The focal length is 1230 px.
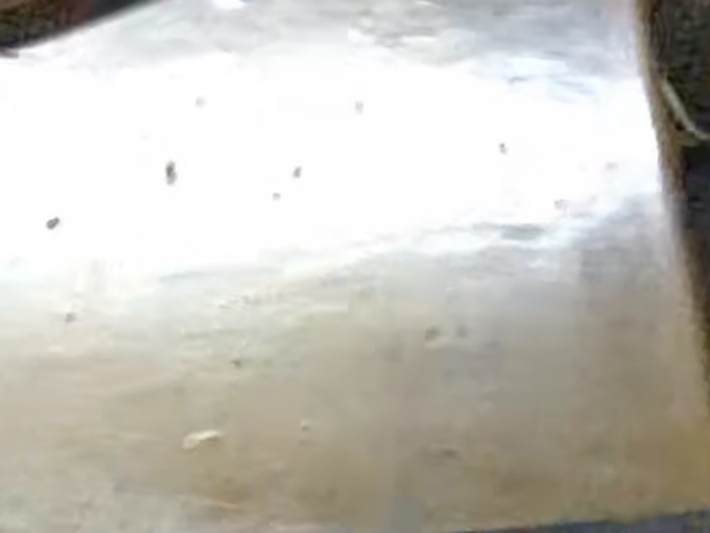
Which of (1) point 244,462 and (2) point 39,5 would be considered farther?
(2) point 39,5

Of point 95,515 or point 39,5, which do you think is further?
point 39,5

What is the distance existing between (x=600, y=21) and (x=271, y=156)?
0.113 metres

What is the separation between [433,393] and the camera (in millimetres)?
353

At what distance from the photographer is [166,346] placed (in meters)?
0.357

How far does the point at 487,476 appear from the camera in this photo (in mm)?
342

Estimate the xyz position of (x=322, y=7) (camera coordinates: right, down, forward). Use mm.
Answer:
(-11, -85, 395)

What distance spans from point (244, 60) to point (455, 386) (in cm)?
12.4

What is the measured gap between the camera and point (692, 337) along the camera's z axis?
352 mm

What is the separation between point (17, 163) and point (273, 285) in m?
0.090

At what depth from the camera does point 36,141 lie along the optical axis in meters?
0.383

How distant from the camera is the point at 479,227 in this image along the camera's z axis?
1.215 ft

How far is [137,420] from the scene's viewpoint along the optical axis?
34.9 centimetres

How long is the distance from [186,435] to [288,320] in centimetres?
4.3

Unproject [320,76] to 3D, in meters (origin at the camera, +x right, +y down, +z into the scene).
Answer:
(-0.011, -0.061, 0.387)

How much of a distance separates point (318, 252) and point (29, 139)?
0.325 ft

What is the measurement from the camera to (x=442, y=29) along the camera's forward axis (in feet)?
1.281

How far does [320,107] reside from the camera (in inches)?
15.14

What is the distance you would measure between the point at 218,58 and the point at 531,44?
100 mm

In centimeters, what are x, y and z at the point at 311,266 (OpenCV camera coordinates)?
(-1.3, 0.0, 36.7)
